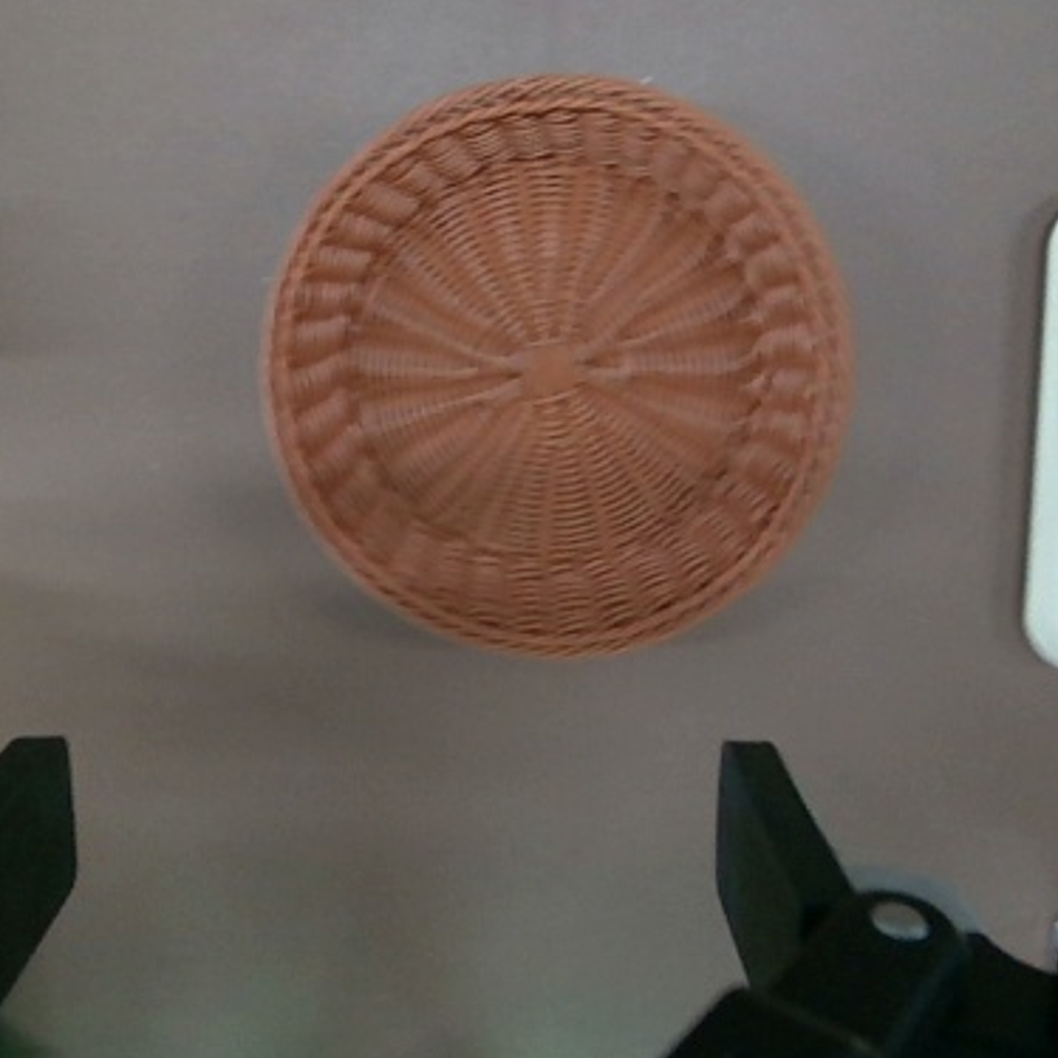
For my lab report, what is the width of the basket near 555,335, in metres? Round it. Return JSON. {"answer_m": 0.29}
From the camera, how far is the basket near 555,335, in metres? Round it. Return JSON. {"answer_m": 0.58}
